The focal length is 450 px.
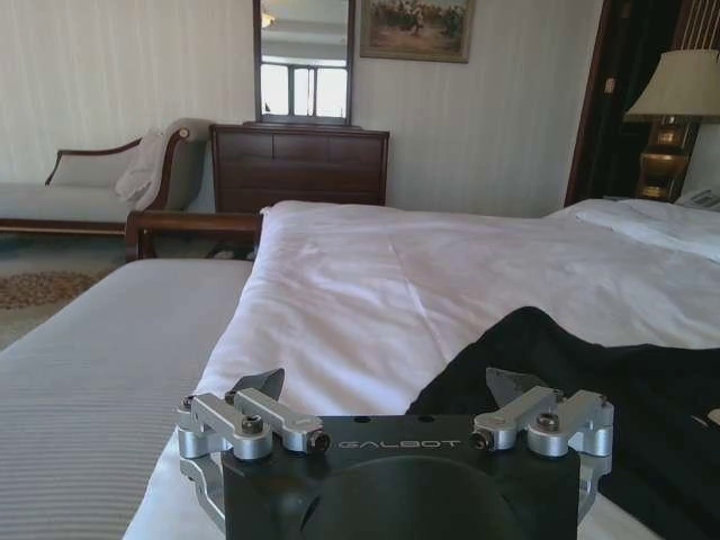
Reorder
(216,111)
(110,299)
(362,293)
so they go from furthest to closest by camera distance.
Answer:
(216,111), (110,299), (362,293)

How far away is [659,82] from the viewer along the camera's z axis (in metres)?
2.151

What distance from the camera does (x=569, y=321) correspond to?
2.282 feet

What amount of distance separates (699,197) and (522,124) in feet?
5.333

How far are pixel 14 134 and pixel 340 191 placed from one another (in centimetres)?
235.5

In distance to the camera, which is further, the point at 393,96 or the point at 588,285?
the point at 393,96

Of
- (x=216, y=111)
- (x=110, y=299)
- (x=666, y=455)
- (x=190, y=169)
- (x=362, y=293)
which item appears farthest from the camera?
(x=216, y=111)

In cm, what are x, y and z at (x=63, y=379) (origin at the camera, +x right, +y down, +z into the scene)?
(-53.1, 18.3, 78.0)

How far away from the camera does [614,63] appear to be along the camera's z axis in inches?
124.47

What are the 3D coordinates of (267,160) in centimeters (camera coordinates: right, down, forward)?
(-61.7, -75.5, 286.7)

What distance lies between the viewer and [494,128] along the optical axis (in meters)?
3.402

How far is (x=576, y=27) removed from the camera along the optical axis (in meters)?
3.223

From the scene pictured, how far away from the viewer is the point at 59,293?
88.61 inches

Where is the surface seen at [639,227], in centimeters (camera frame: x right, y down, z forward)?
(84.8, -15.0, 134.7)

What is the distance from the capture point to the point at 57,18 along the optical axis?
2.904m

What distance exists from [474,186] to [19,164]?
3384mm

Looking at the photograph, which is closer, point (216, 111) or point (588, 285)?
point (588, 285)

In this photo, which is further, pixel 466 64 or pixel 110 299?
pixel 466 64

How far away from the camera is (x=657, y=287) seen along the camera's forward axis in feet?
2.729

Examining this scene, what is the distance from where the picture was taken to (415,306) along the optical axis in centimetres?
70.7

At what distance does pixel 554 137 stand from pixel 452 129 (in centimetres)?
82.2

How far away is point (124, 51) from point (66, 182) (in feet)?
3.284

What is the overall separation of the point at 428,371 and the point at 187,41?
3.302 meters
